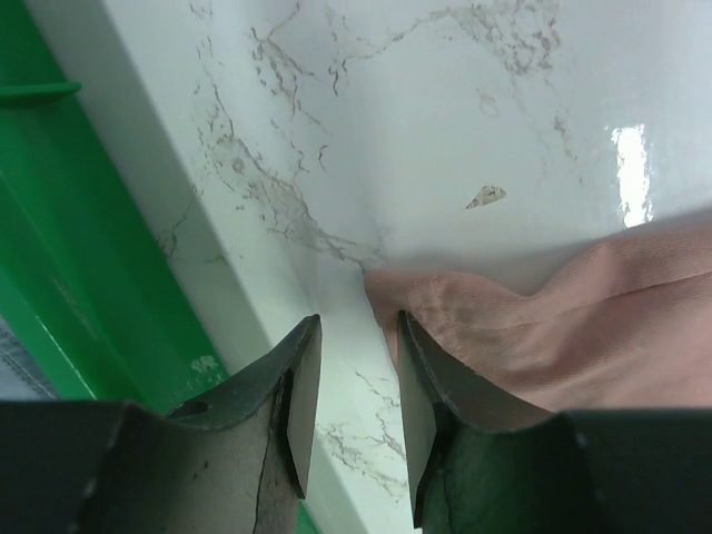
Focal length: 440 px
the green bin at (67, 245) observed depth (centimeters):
11.6
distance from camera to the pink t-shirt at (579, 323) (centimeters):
13.9
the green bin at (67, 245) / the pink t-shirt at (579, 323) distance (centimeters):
15.2
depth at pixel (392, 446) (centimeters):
18.2
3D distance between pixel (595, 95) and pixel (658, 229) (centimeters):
4.4
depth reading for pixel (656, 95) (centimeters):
11.2
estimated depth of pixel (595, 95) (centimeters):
11.5
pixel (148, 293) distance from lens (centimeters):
14.5
